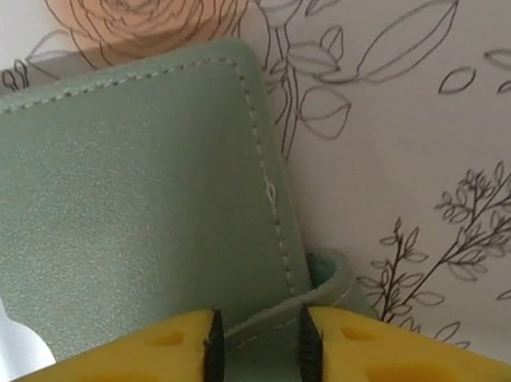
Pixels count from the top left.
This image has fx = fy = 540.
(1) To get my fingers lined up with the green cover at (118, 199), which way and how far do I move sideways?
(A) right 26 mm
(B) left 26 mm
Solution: (B) left 26 mm
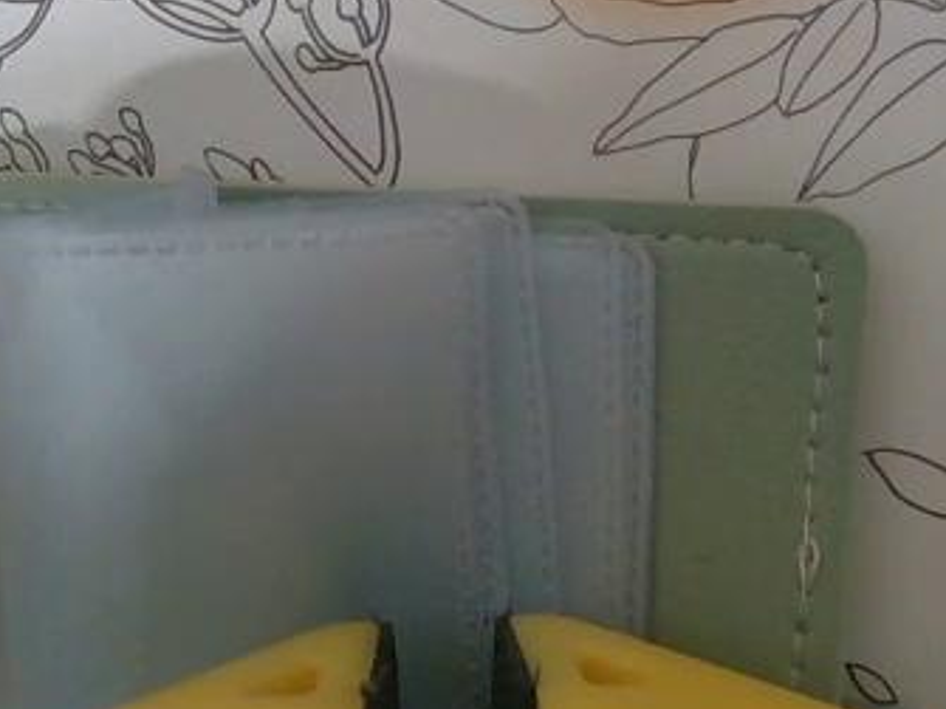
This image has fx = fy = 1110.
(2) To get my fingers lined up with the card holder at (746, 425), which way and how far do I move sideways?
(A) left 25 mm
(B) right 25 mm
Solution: (B) right 25 mm
